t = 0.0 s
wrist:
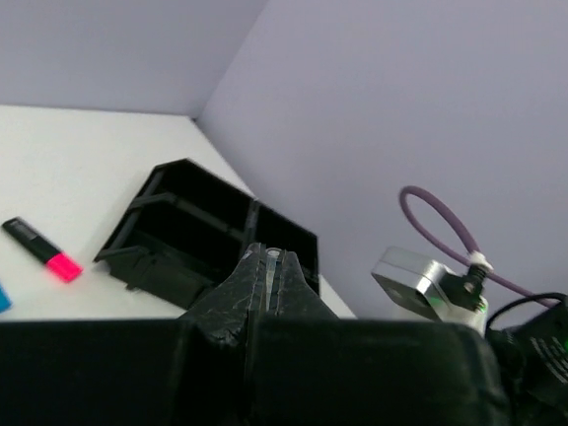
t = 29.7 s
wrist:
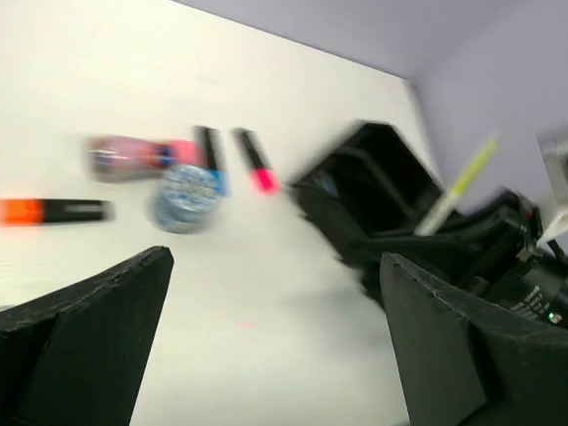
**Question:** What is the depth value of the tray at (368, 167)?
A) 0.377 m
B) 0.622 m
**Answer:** B) 0.622 m

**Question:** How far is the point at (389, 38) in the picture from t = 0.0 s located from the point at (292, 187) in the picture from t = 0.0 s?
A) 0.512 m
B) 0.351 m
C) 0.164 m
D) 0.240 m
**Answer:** B) 0.351 m

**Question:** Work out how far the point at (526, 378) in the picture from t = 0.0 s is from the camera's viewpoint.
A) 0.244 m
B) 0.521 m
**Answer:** A) 0.244 m

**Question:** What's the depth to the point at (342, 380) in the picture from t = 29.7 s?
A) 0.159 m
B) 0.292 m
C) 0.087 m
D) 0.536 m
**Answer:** D) 0.536 m

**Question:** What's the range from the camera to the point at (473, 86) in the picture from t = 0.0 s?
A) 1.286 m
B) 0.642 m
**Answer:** B) 0.642 m

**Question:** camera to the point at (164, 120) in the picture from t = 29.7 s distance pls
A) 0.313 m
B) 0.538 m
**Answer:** B) 0.538 m

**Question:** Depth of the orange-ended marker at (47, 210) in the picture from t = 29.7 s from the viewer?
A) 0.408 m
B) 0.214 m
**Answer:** A) 0.408 m

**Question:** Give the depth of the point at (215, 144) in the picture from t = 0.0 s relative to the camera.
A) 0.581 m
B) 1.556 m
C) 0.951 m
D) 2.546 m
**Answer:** C) 0.951 m

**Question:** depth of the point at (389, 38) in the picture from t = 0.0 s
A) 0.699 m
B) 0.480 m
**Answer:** A) 0.699 m

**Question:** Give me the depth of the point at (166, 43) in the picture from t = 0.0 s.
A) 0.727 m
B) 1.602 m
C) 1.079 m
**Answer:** A) 0.727 m

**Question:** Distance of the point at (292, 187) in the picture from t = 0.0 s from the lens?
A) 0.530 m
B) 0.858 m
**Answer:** B) 0.858 m

